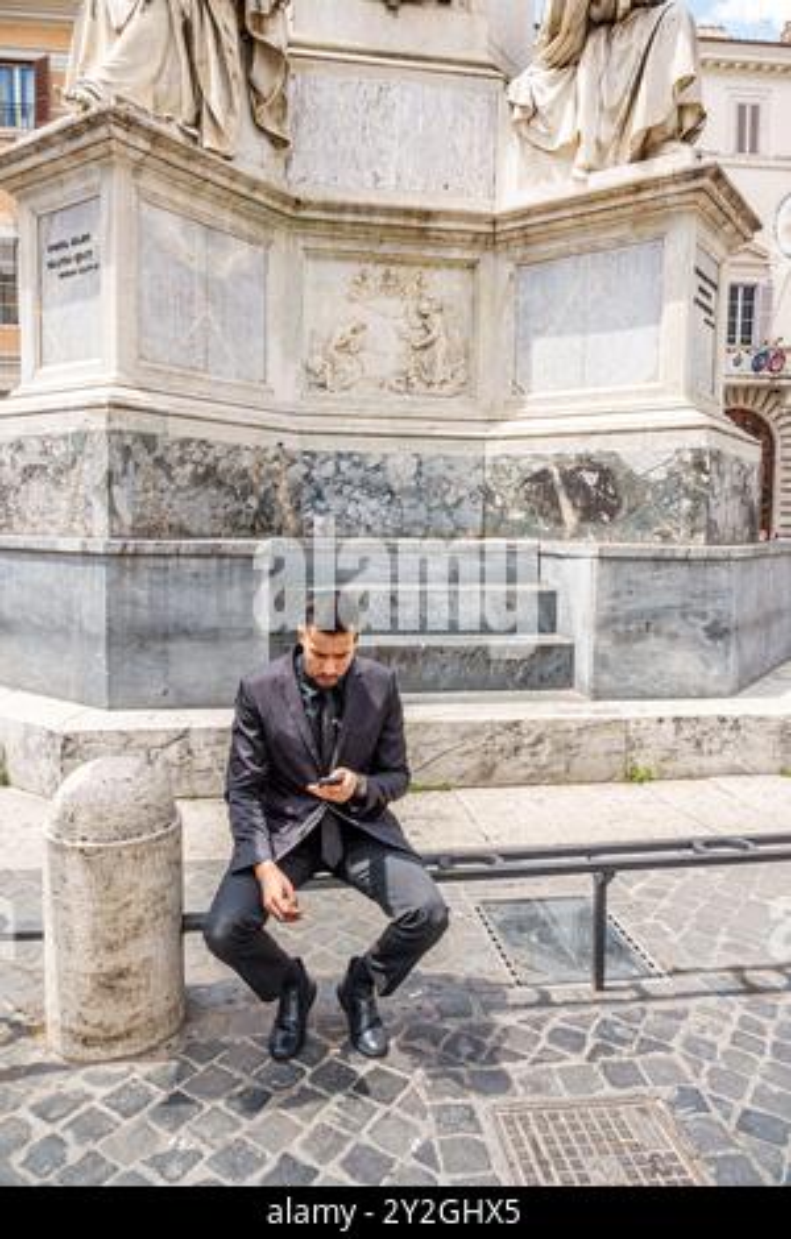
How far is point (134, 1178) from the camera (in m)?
2.256
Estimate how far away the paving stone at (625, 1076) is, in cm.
272.5
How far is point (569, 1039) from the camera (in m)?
2.920
